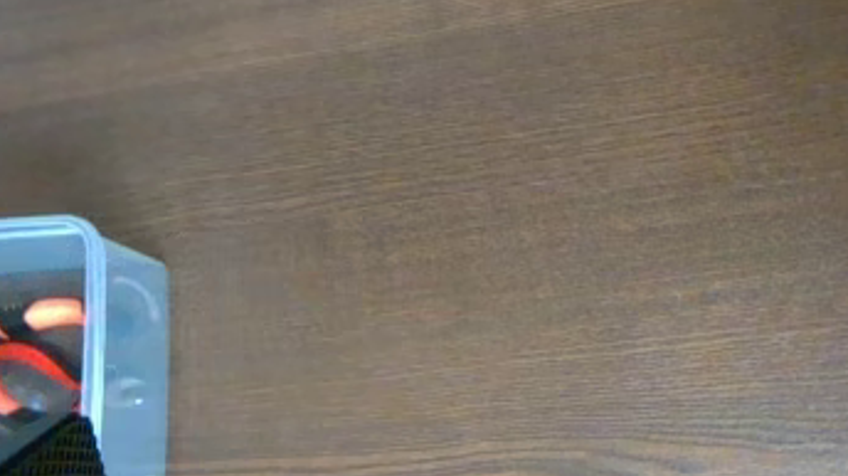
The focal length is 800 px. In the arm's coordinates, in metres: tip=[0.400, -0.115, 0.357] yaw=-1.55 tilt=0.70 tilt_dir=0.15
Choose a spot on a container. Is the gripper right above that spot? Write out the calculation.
Container: pixel (45, 257)
Going straight down, the gripper lands at: (547, 397)
Error right in the picture ~ -0.288 m
Error up in the picture ~ 0.076 m
Picture right, in the arm's axes = (cos(yaw), sin(yaw)) = (cos(-1.55), sin(-1.55)) = (0.021, -1.000)
Picture up, in the arm's axes = (-sin(yaw), cos(yaw)) = (1.000, 0.021)
Move = error right * picture right + error up * picture up = -0.288 * (0.021, -1.000) + 0.076 * (1.000, 0.021) = (0.070, 0.290) m
Goal = tip + move = (0.400, -0.115) + (0.070, 0.290) = (0.470, 0.175) m
Distance to move = sqrt(0.070**2 + 0.290**2) = 0.298 m
Lined up (within 0.02 m)? 0.298 >= 0.02, so no
